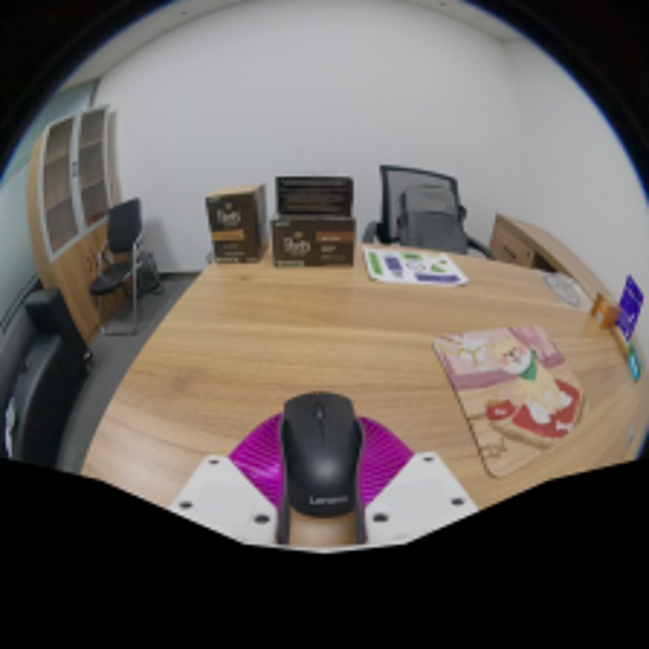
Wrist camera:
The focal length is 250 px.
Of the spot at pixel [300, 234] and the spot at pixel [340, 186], the spot at pixel [340, 186] is higher.
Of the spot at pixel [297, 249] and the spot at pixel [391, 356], the spot at pixel [297, 249] is higher.
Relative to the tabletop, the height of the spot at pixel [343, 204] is 11.7 cm.
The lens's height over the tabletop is 22.4 cm.
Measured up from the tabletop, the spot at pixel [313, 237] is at 5.9 cm.
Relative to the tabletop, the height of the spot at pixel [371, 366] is 0.0 cm.
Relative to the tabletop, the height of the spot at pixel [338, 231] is 6.9 cm.
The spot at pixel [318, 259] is 1.5 cm above the tabletop.
